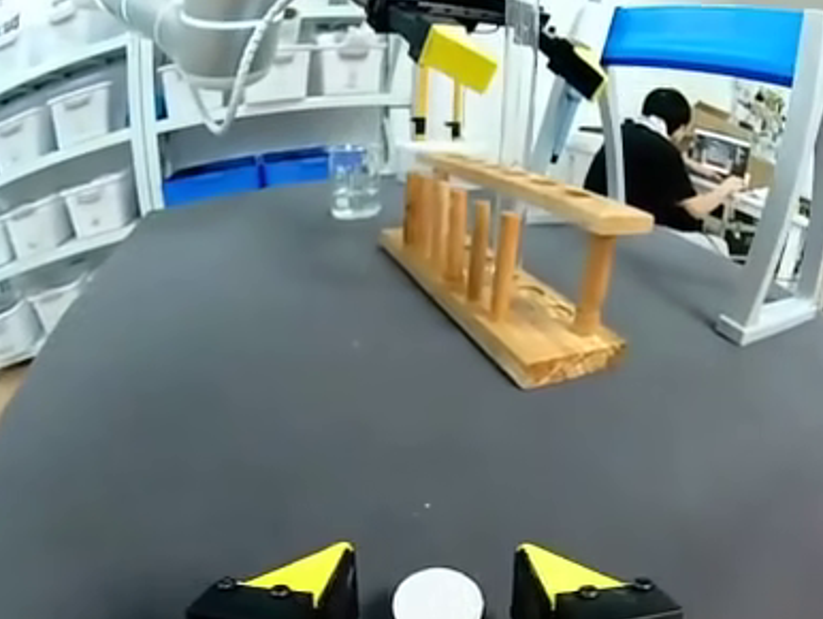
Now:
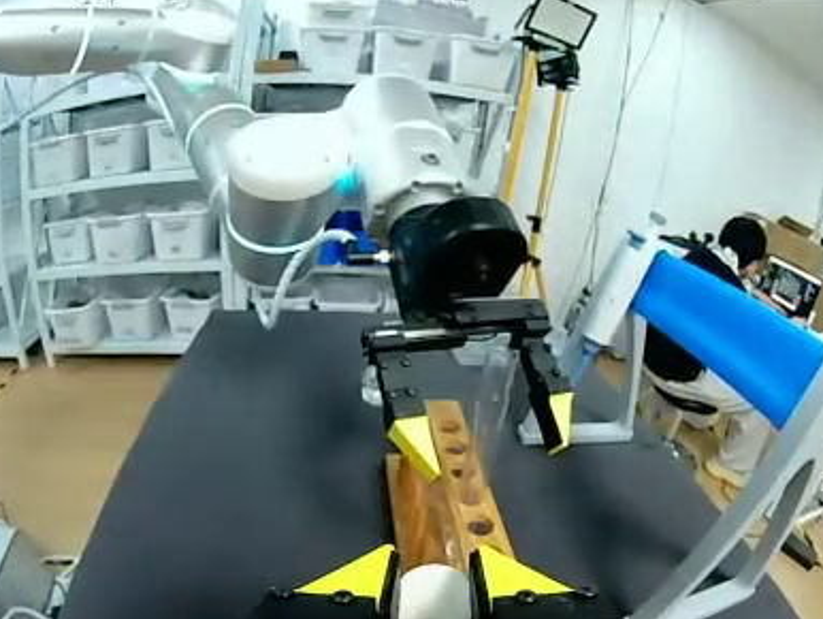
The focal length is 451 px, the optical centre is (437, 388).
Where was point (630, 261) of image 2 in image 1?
[592, 16]
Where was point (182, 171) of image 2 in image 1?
[92, 141]
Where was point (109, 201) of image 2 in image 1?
[20, 196]
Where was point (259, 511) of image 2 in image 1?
[237, 299]
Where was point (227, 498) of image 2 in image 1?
[193, 300]
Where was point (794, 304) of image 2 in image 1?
[727, 167]
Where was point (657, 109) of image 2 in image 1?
[558, 12]
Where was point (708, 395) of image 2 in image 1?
hidden
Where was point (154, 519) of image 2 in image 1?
[102, 342]
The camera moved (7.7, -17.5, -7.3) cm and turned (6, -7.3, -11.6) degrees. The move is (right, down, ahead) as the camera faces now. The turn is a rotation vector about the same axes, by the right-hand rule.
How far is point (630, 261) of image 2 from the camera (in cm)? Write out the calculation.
In image 1: (592, 16)
Lens distortion: too large to triangulate
Estimated depth ≈ 39.4 cm
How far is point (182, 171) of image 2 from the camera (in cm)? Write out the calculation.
In image 1: (92, 141)
Lens distortion: too large to triangulate
Estimated depth ≈ 154.4 cm
